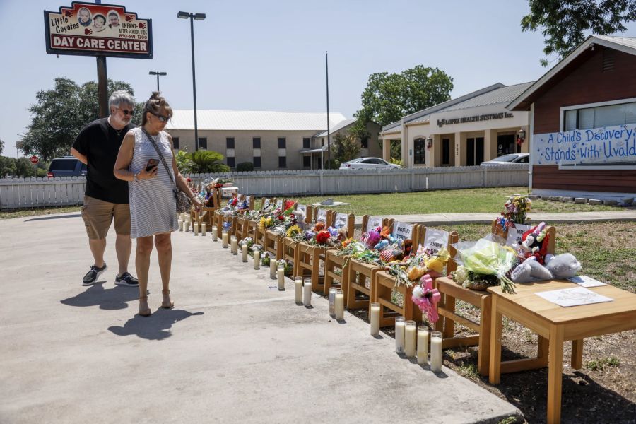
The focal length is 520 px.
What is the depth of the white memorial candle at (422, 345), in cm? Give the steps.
Edge pixels: (423, 324), (422, 365)
Actual size ≈ 27.3 cm
Apparent size = sqrt((423 - 422)^2 + (365 - 324)^2) = 41 px
Distance from the camera = focal length * actual size / apparent size = 520 * 27.3 / 41 = 346.2 cm
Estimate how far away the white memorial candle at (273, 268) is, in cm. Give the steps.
Edge pixels: (273, 258), (273, 279)
Actual size ≈ 24.9 cm
Apparent size = 279 - 258 = 21 px
Distance from the camera = focal length * actual size / apparent size = 520 * 24.9 / 21 = 616.6 cm
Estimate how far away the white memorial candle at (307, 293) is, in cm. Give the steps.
Edge pixels: (307, 279), (306, 307)
Actual size ≈ 26.6 cm
Apparent size = sqrt((307 - 306)^2 + (307 - 279)^2) = 28 px
Distance from the camera = focal length * actual size / apparent size = 520 * 26.6 / 28 = 494.0 cm
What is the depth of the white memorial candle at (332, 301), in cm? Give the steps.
Edge pixels: (334, 287), (331, 317)
Actual size ≈ 27.2 cm
Apparent size = sqrt((334 - 331)^2 + (317 - 287)^2) = 30 px
Distance from the camera = focal length * actual size / apparent size = 520 * 27.2 / 30 = 471.5 cm
